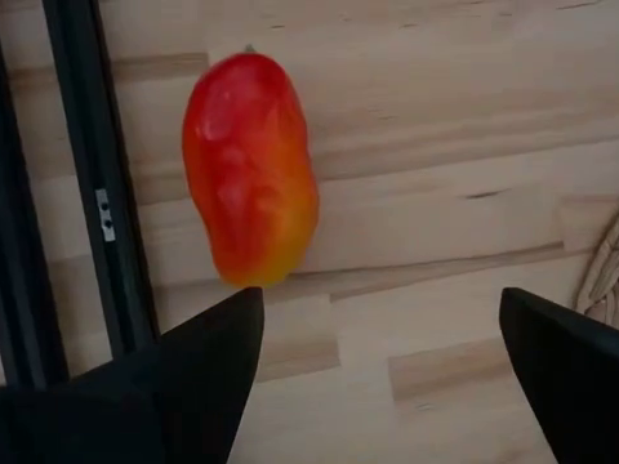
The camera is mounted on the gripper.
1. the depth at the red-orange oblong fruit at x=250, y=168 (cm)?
approx. 19.4 centimeters
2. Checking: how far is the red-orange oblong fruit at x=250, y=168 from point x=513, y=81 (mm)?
approx. 174 millimeters
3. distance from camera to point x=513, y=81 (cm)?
approx. 24.7 centimeters
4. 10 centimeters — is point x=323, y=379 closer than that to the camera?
nope
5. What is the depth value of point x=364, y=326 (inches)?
approx. 10.0 inches
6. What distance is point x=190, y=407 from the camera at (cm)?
approx. 6.9 centimeters
